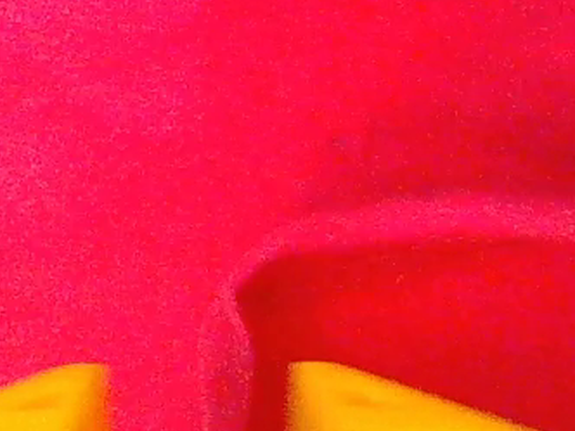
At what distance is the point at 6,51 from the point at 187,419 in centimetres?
12.9

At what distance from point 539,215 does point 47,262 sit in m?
0.15

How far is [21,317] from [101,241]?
0.146ft

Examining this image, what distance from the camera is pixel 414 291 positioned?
0.598 ft

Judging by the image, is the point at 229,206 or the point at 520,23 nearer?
the point at 520,23

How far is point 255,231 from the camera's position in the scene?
0.641 ft

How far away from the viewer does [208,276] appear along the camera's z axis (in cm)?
20.2

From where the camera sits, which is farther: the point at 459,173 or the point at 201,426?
the point at 201,426

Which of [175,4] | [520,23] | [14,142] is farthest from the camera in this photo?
[14,142]

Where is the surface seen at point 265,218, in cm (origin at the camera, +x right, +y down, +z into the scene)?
(-0.6, 0.1, 19.4)

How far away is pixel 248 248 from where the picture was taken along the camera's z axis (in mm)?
197

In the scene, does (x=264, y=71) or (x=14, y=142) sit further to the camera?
(x=14, y=142)

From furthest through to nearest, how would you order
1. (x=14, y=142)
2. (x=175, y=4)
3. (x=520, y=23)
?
(x=14, y=142), (x=175, y=4), (x=520, y=23)

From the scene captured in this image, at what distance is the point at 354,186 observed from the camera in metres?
0.18

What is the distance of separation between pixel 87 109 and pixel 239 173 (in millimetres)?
53

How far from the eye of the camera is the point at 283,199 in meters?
0.19

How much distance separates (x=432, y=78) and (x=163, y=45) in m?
0.08

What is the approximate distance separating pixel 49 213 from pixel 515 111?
0.464ft

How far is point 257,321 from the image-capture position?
19.8 cm

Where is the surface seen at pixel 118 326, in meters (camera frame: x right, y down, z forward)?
(-0.053, 0.035, 0.212)

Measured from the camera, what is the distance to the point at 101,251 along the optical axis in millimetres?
211

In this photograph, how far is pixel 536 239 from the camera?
0.556 feet

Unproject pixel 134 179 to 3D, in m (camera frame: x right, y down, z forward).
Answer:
(-0.047, -0.011, 0.203)
